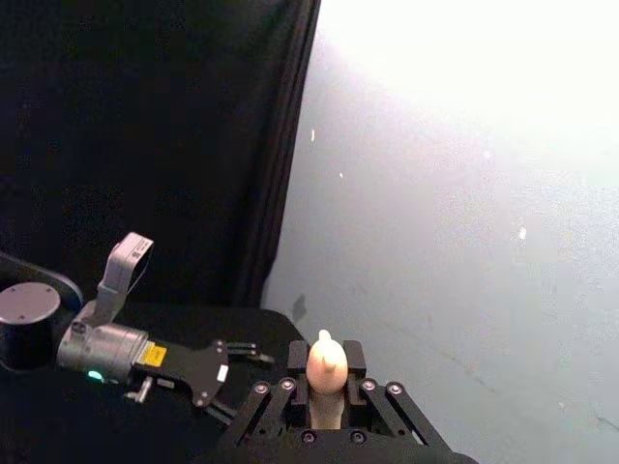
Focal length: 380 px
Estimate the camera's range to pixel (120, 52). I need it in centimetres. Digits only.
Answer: 81.6
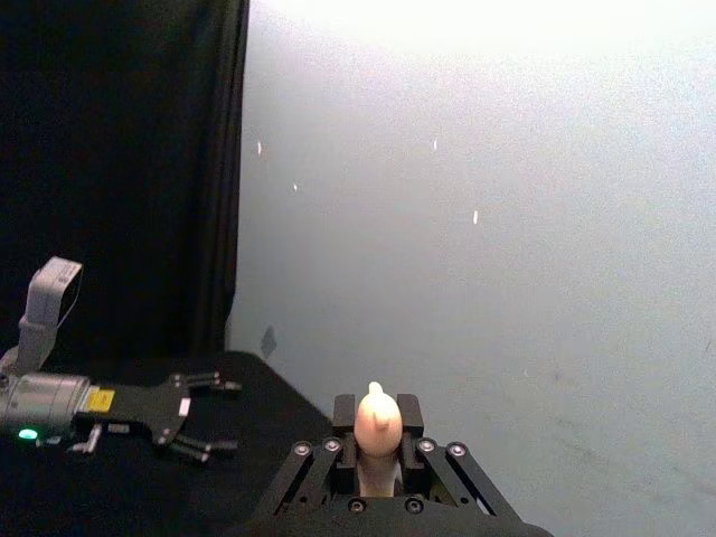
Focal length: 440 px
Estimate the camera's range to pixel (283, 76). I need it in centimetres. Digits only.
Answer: 87.4
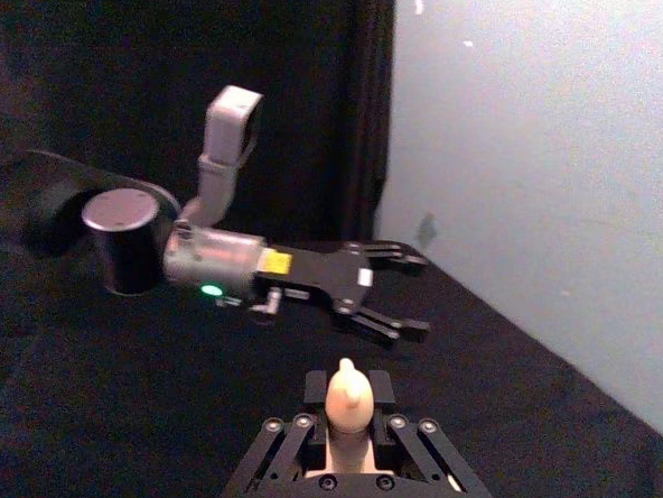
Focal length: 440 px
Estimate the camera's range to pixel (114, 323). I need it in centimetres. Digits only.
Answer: 52.8
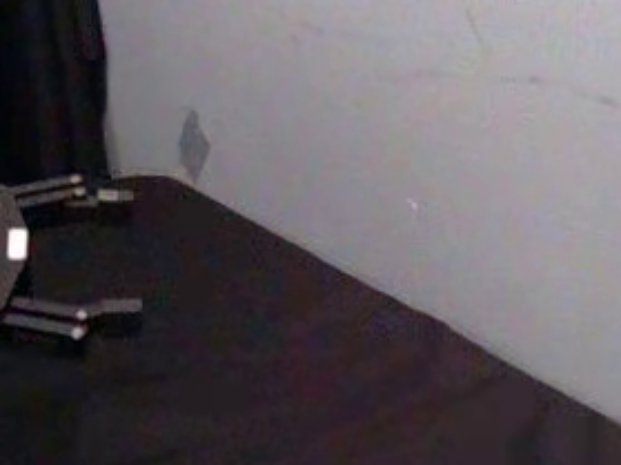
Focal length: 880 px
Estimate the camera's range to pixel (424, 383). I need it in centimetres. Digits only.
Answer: 53.1
